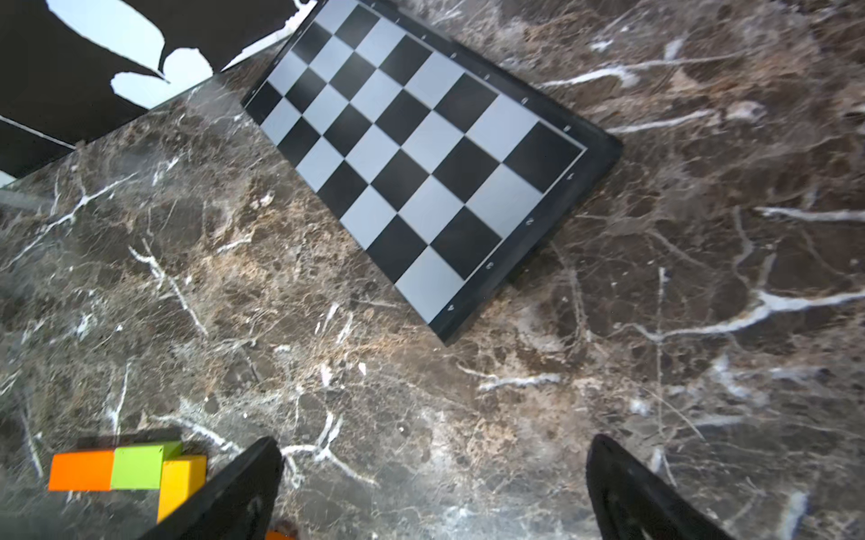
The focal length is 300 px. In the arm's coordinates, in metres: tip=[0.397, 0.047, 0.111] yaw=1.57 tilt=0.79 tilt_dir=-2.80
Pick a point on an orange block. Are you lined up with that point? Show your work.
Orange block: pixel (79, 469)
Spot straight below the gripper: (482, 409)
Gap right in the picture ≈ -0.361 m
Gap up in the picture ≈ -0.061 m
Picture right, in the arm's axes = (cos(yaw), sin(yaw)) = (cos(1.57), sin(1.57)) = (0.001, 1.000)
Picture up, in the arm's axes = (-sin(yaw), cos(yaw)) = (-1.000, 0.001)
Move = gap right × picture right + gap up × picture up = -0.361 × (0.001, 1.000) + (-0.061) × (-1.000, 0.001) = (0.061, -0.361) m
New position = tip + move = (0.397, 0.047) + (0.061, -0.361) = (0.458, -0.314) m
Distance to move = √(0.061² + (-0.361)²) = 0.366 m
Lined up (within 0.02 m)? 0.366 ≥ 0.02, so no
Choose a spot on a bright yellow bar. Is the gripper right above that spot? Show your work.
Bright yellow bar: pixel (184, 471)
Spot straight below the gripper: (482, 409)
Gap right in the picture ≈ -0.228 m
Gap up in the picture ≈ -0.050 m
Picture right, in the arm's axes = (cos(yaw), sin(yaw)) = (cos(1.57), sin(1.57)) = (0.001, 1.000)
Picture up, in the arm's axes = (-sin(yaw), cos(yaw)) = (-1.000, 0.001)
Move = gap right × picture right + gap up × picture up = -0.228 × (0.001, 1.000) + (-0.050) × (-1.000, 0.001) = (0.050, -0.228) m
New position = tip + move = (0.397, 0.047) + (0.050, -0.228) = (0.447, -0.181) m
Distance to move = √(0.050² + (-0.228)²) = 0.233 m
Lined up (within 0.02 m)? 0.233 ≥ 0.02, so no
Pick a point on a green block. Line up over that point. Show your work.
Green block: pixel (136, 473)
Spot straight below the gripper: (482, 409)
Gap right in the picture ≈ -0.283 m
Gap up in the picture ≈ -0.057 m
Picture right, in the arm's axes = (cos(yaw), sin(yaw)) = (cos(1.57), sin(1.57)) = (0.001, 1.000)
Picture up, in the arm's axes = (-sin(yaw), cos(yaw)) = (-1.000, 0.001)
Move = gap right × picture right + gap up × picture up = -0.283 × (0.001, 1.000) + (-0.057) × (-1.000, 0.001) = (0.057, -0.283) m
New position = tip + move = (0.397, 0.047) + (0.057, -0.283) = (0.454, -0.236) m
Distance to move = √(0.057² + (-0.283)²) = 0.289 m
Lined up before moving (within 0.02 m)? 0.289 ≥ 0.02, so no
